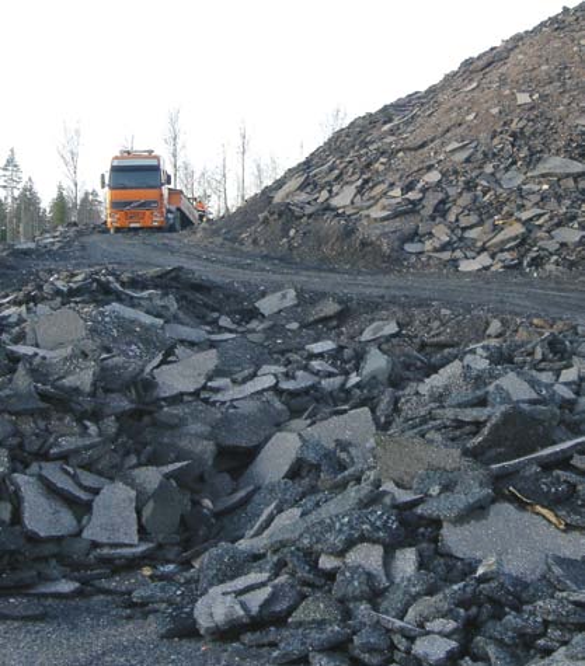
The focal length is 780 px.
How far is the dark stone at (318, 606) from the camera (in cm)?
502.7
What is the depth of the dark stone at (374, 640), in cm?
463.7
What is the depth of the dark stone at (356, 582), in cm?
507.8
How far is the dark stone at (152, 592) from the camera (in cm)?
580.1
